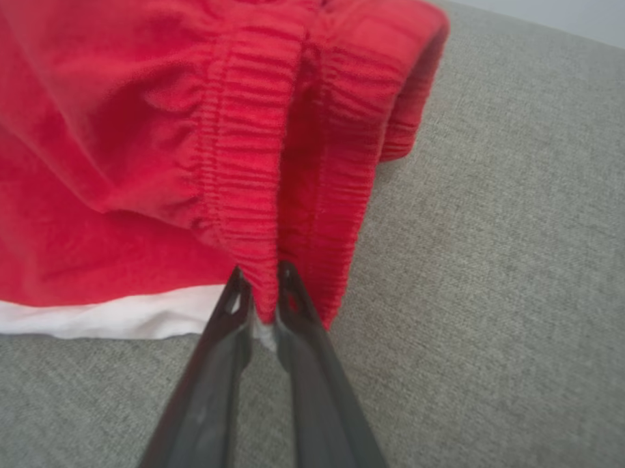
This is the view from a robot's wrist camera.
What is the true 3D distance from the spot at pixel column 390, row 228 to the garment seen at column 125, row 140?
(A) 0.048 m
(B) 0.092 m
Answer:
B
Tell me the distance between the camera and the spot at pixel column 390, row 228.
(A) 0.127 m
(B) 0.265 m
Answer:
A
Is the spot at pixel column 274, row 129 nearer the camera than the spot at pixel column 136, row 310, or is it the reverse?
(A) the spot at pixel column 274, row 129
(B) the spot at pixel column 136, row 310
Answer:
A
From the camera, how far is the garment seen at column 125, row 140?
(A) 0.022 m
(B) 0.043 m
(C) 0.083 m
(D) 0.012 m
Answer:
C
Please report the distance between the lens and the spot at pixel column 566, row 317.
(A) 0.116 m
(B) 0.061 m
Answer:
A
Estimate how far from the lens the spot at pixel column 90, row 180 is.
(A) 0.094 m
(B) 0.023 m
(C) 0.191 m
(D) 0.047 m
Answer:
A
What's the camera's distance to the spot at pixel column 108, row 419?
(A) 0.263 m
(B) 0.094 m
(C) 0.157 m
Answer:
B
